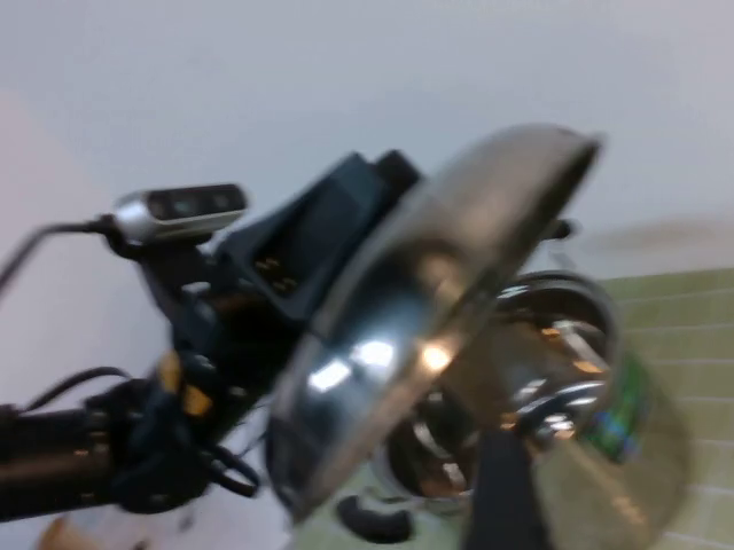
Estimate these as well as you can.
the spot at (603, 330) camera range (inches) = 21.4
shallower of the spot at (26, 374) and the spot at (251, 527) = spot at (251, 527)
nearer of the spot at (147, 447) and the spot at (16, 316) = spot at (147, 447)
the spot at (195, 387) z distance from camera (inches) = 12.8
the spot at (284, 39) depth estimate (inches) = 26.8
